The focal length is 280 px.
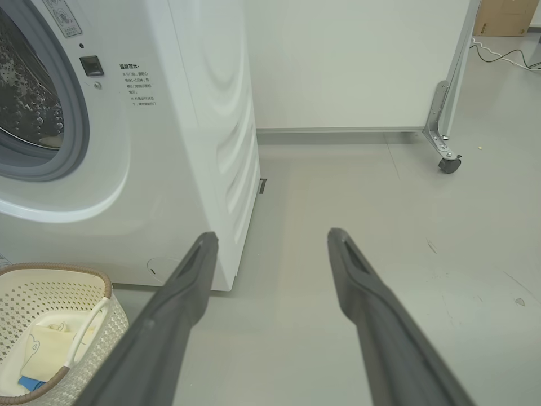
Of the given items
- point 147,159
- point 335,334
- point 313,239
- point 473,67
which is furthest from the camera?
point 473,67

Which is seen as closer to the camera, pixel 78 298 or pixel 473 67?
pixel 78 298

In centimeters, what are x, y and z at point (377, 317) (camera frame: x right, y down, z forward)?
(3.0, 3.2, 7.6)

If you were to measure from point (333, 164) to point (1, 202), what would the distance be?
0.87m

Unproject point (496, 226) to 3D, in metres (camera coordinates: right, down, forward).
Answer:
(0.583, 0.062, 0.702)

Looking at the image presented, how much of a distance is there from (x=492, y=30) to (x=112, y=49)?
315.2 centimetres

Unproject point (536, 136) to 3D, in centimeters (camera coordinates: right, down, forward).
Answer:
(100.6, -25.1, 100.9)

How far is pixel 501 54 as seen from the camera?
5.943ft

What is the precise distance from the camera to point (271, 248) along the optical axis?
0.71 m

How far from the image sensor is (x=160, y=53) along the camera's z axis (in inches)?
11.46

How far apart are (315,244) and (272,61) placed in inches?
23.28

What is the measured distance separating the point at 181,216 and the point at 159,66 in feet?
0.75

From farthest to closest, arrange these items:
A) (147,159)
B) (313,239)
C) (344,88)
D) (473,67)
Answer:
(473,67), (344,88), (313,239), (147,159)

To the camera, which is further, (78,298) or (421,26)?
(421,26)

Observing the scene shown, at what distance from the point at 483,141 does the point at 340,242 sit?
121.1 centimetres

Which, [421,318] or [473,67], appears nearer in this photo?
[421,318]

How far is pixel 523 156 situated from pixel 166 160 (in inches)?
45.40

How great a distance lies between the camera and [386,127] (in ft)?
3.27

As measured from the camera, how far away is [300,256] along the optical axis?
2.253 feet

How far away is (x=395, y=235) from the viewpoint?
0.71 metres

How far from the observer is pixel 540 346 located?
1.578 ft

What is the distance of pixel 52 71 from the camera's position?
32.6cm

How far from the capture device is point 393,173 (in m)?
0.91
